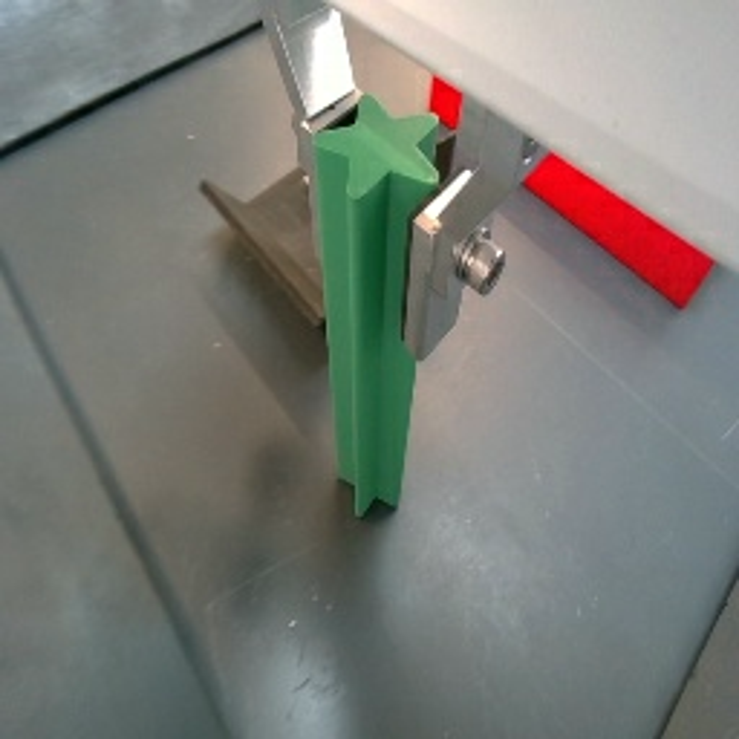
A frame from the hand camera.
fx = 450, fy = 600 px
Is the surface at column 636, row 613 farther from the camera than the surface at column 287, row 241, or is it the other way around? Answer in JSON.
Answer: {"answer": "surface at column 287, row 241"}
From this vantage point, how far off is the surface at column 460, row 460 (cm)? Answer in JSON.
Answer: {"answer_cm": 24.8}
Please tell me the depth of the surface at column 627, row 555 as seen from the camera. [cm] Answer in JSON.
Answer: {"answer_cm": 22.5}
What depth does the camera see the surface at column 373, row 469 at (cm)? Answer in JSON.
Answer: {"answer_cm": 21.3}
